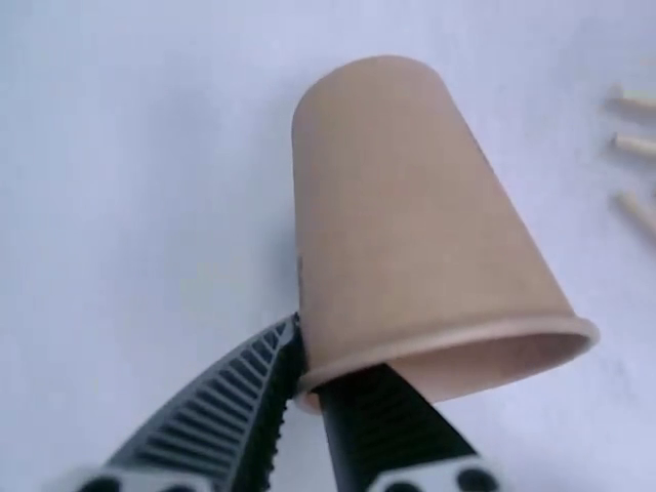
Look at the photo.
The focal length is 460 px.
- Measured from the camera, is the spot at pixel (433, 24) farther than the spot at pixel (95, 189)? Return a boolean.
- False
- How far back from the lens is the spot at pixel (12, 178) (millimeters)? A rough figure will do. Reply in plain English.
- Somewhere near 304 mm.
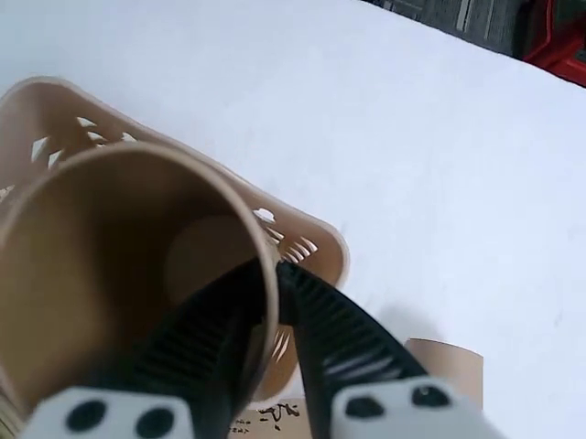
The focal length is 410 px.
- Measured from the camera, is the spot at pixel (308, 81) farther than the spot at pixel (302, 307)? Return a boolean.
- True
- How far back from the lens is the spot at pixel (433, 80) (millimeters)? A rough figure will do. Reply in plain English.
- Somewhere near 387 mm.
